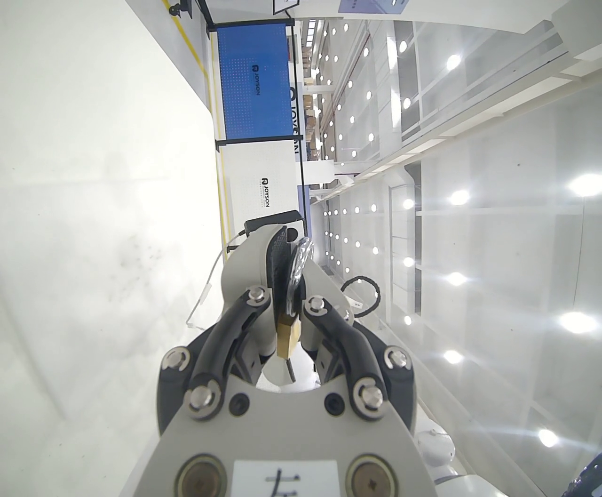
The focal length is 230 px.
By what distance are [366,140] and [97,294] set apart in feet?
26.90

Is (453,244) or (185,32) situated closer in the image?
(185,32)

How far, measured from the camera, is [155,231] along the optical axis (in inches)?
13.21

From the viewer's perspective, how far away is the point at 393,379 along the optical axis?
7.0 centimetres

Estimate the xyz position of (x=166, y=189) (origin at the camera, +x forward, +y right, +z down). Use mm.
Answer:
(374, -213, -99)

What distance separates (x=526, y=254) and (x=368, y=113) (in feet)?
18.32

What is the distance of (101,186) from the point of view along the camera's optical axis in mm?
234

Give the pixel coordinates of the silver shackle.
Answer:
(301, 261)

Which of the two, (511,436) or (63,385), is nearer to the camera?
(63,385)

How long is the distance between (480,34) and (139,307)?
21.517 feet

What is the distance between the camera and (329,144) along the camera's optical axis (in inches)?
313.68

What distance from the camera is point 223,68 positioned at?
9.354ft

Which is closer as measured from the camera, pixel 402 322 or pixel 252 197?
pixel 252 197

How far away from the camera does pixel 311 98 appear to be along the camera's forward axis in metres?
7.41

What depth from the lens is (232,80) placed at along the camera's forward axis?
2879mm

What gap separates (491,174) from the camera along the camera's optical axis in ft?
13.79

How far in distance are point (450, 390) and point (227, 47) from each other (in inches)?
311.95

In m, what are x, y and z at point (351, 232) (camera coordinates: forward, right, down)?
(8.284, 2.152, -0.581)
